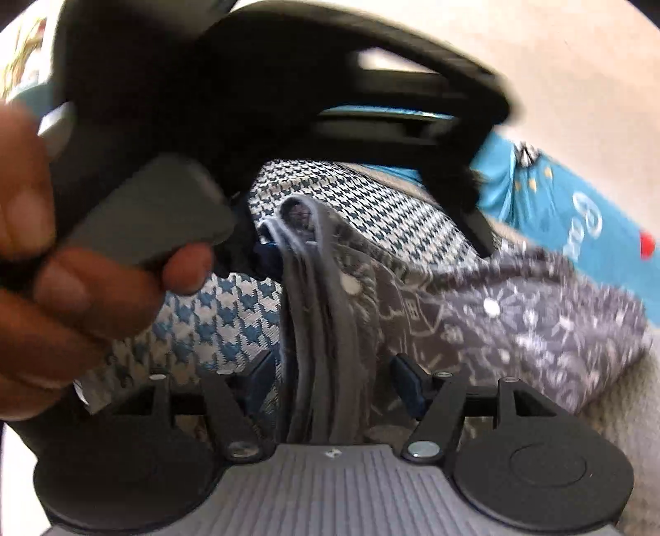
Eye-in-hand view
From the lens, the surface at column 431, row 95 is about 0.057 m away.
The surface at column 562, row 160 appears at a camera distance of 0.453 m.
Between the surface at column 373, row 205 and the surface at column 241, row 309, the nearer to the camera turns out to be the surface at column 241, row 309.
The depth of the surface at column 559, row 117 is 0.418 m.
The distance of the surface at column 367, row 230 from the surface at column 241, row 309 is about 0.192 m.
